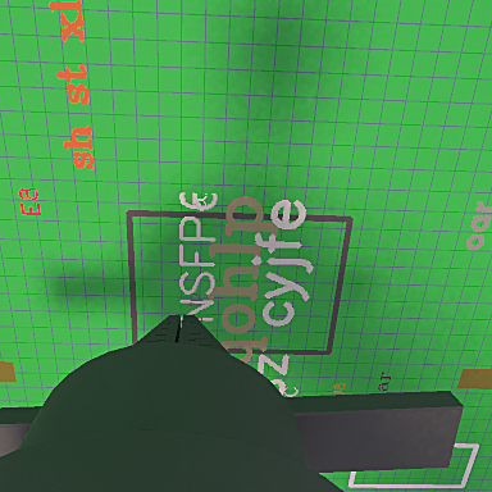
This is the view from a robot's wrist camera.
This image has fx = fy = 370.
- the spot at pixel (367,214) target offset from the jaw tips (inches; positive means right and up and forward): (3.0, 1.3, 1.1)
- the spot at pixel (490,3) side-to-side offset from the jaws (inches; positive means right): 4.3
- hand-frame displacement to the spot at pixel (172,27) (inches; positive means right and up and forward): (-0.1, 4.0, 1.1)
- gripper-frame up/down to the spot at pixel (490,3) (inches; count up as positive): 4.3
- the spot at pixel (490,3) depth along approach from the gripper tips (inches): 1.1
